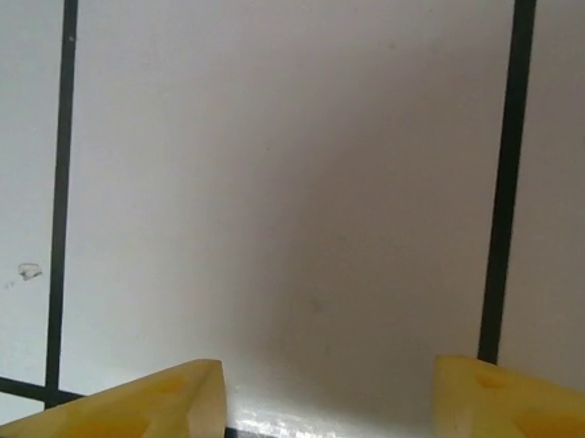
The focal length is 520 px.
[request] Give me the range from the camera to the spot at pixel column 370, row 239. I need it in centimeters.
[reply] It's roughly 10.6 centimeters from the lens.
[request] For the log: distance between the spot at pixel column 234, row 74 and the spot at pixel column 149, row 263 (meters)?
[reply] ~0.047 meters
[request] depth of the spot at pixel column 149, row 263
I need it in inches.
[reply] The camera is 4.8 inches from the spot at pixel column 149, row 263.
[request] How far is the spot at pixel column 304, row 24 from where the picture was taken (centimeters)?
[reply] The camera is 10.6 centimeters from the spot at pixel column 304, row 24.
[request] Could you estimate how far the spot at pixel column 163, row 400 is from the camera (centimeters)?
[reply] It's 7.6 centimeters away.
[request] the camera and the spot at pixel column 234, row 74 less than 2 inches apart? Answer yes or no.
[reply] No.
